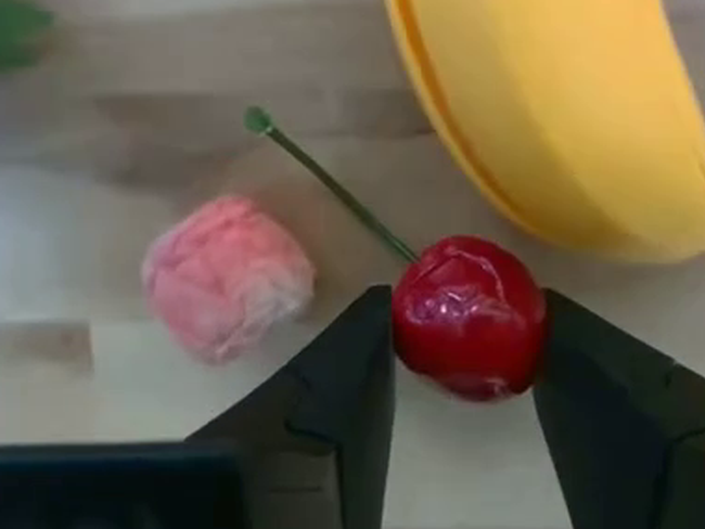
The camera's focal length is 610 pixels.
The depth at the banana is 7.0 cm.
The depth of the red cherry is 8.9 cm.
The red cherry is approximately 2.3 cm in width.
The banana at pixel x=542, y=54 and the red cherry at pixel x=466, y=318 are 4.0 cm apart.
